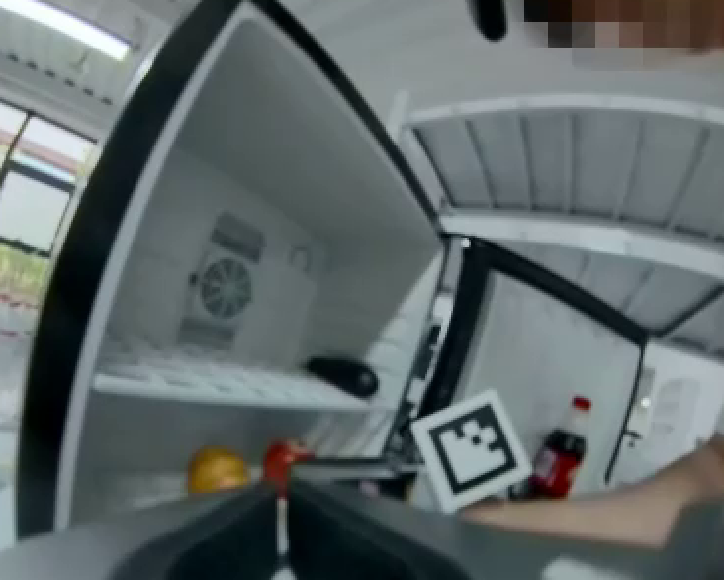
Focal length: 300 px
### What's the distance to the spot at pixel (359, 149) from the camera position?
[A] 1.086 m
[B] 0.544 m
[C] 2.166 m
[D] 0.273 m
D

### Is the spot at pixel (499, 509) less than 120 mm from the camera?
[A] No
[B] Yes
A

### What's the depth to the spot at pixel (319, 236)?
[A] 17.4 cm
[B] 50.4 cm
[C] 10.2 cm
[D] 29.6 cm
B

